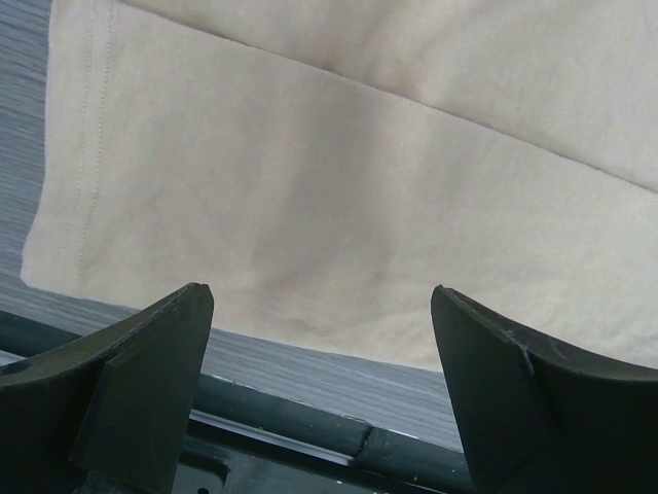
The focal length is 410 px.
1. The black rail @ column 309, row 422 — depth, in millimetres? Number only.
227
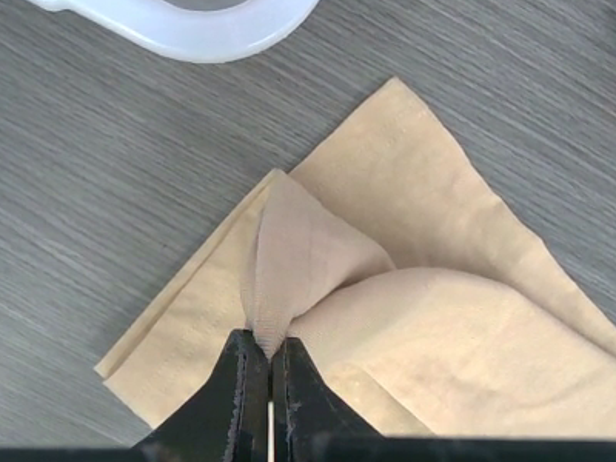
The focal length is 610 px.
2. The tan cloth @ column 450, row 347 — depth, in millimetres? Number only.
262
